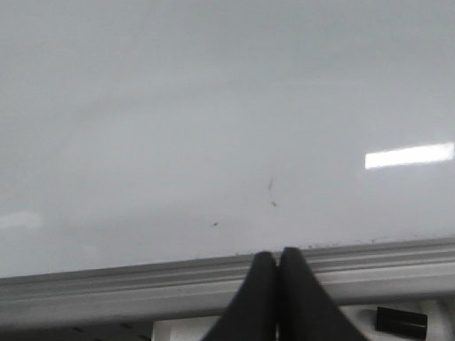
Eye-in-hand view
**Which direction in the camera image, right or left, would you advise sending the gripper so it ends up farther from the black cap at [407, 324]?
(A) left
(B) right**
A

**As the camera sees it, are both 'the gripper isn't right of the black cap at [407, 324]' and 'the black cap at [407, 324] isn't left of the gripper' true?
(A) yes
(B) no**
A

